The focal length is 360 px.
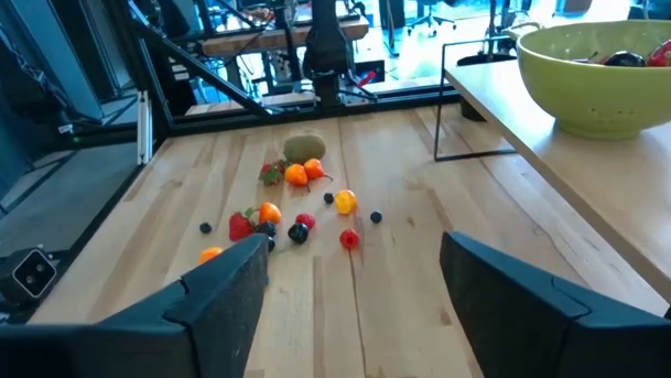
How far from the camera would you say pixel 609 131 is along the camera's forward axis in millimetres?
282

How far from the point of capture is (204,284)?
70 millimetres

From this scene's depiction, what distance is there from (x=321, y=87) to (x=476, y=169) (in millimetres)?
363

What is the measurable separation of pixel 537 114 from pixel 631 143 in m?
0.082

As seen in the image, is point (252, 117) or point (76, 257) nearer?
point (76, 257)

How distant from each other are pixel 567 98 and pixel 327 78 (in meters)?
0.524

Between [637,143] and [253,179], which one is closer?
[637,143]

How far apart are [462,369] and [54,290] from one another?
1.505 feet

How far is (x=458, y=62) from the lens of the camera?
697mm

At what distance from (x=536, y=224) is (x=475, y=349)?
15.79 inches

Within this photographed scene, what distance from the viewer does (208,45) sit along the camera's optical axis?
1.618 m

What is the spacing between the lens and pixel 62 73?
9.917 ft

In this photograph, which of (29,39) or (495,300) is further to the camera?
(29,39)

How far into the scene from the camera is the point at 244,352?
8.4cm

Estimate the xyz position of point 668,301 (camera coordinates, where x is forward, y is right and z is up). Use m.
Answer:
(0.186, 0.172, -0.058)

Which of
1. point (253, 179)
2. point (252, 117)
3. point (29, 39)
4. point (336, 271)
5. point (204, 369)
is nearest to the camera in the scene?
point (204, 369)

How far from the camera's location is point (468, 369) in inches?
11.63

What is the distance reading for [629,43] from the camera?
0.333 metres

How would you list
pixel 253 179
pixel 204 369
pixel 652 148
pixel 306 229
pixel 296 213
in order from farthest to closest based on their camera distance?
pixel 253 179
pixel 296 213
pixel 306 229
pixel 652 148
pixel 204 369

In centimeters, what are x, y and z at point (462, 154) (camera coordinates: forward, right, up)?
(58.5, 20.5, 5.5)

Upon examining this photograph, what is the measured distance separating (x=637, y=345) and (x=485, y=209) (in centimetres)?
44.2

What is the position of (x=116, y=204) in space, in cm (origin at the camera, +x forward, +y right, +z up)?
(56.6, -35.3, -2.5)

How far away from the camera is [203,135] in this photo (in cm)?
76.2
